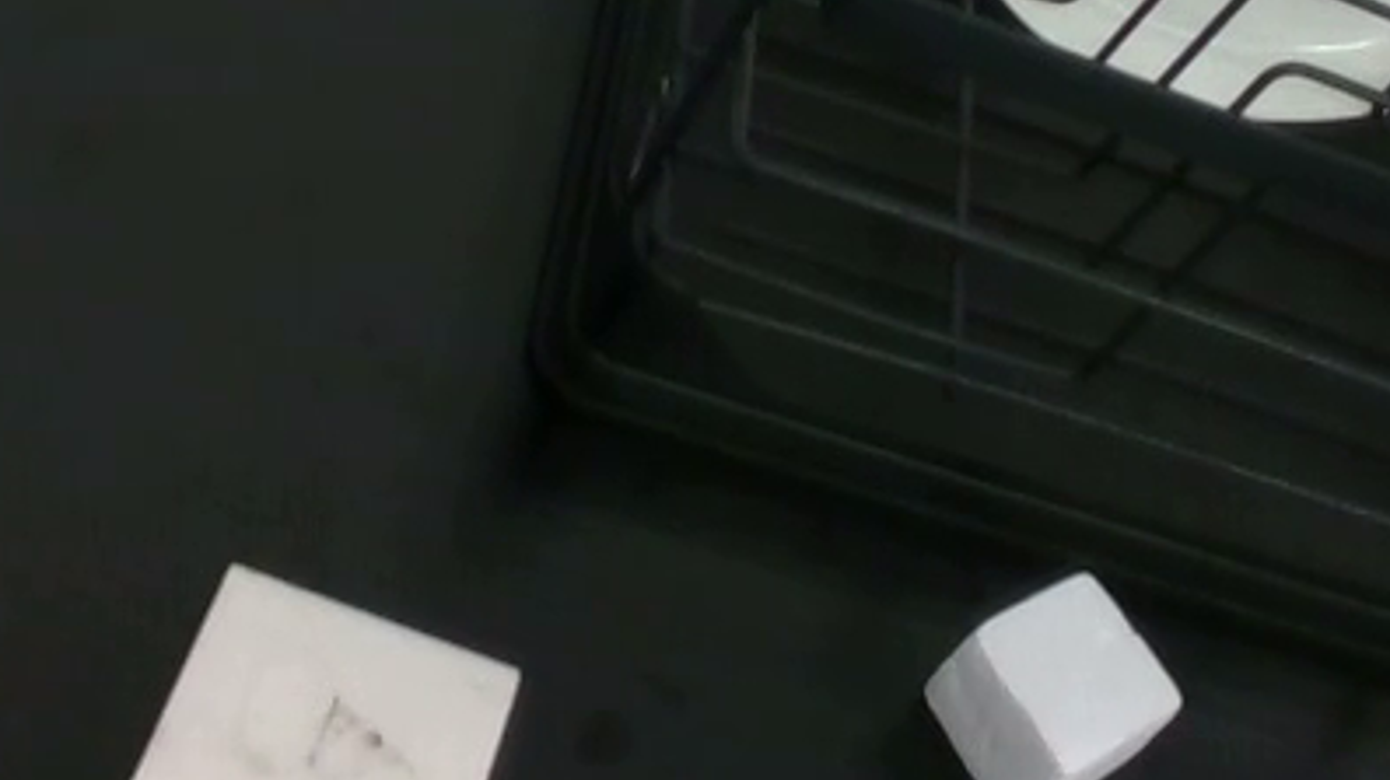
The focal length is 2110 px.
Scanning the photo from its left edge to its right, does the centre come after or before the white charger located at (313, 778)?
After
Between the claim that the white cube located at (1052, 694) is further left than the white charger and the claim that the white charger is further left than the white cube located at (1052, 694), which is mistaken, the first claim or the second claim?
The first claim
